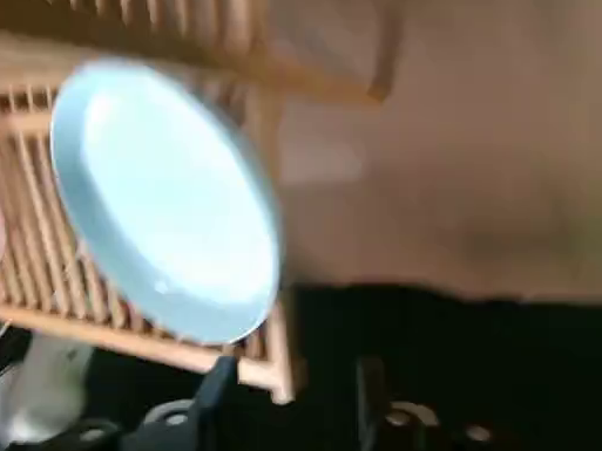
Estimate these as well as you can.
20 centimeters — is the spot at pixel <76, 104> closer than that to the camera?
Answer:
No
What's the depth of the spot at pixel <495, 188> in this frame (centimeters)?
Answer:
48.5 centimeters
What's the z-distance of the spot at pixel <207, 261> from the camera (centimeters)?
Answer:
29.9 centimeters
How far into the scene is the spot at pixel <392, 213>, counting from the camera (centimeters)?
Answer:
59.0 centimeters
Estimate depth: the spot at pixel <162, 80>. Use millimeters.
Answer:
229 millimeters
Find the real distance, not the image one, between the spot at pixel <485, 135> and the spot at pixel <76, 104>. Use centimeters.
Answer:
34.3 centimeters
